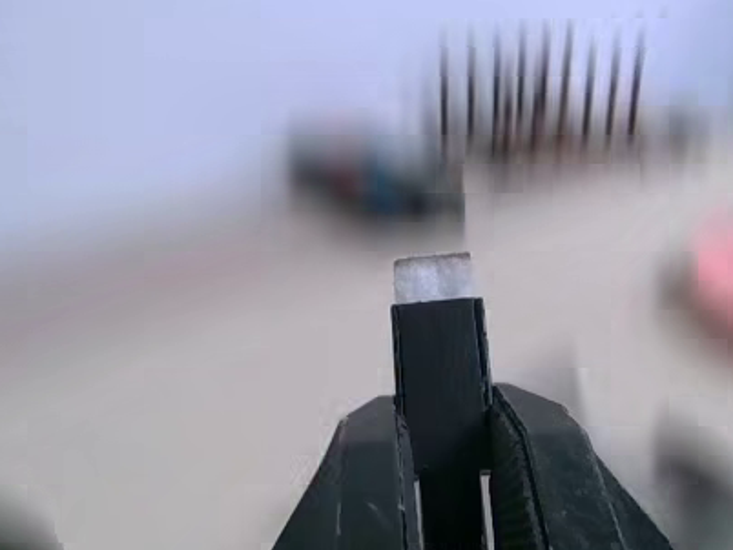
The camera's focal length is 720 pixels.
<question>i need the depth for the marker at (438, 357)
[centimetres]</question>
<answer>Roughly 9.6 centimetres from the viewpoint.</answer>
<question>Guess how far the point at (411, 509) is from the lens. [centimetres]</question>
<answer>It's roughly 7.2 centimetres from the lens.</answer>
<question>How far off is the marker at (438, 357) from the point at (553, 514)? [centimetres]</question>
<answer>Just about 3.2 centimetres.</answer>
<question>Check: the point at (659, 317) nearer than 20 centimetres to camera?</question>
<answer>no</answer>
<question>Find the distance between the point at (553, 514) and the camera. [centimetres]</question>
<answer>Estimated at 6.7 centimetres.</answer>
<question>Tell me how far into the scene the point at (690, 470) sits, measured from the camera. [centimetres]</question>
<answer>Maybe 31.3 centimetres.</answer>
